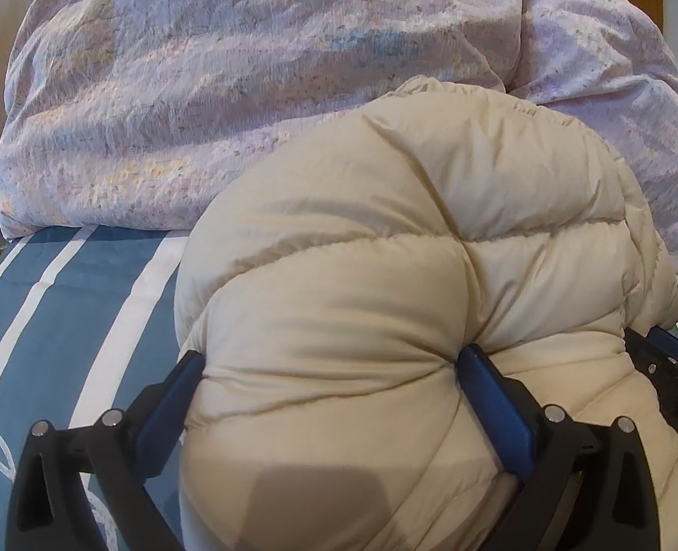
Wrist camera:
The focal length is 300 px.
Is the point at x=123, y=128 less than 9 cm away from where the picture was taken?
no
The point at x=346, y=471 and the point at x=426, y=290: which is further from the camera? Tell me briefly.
The point at x=426, y=290 is further.
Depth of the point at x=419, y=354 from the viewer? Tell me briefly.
Approximately 9.0 cm.
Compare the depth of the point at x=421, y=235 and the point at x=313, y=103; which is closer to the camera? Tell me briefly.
the point at x=421, y=235
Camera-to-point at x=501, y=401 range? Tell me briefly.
Around 7.7 cm.
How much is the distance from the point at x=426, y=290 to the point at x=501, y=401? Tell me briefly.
~4.3 cm
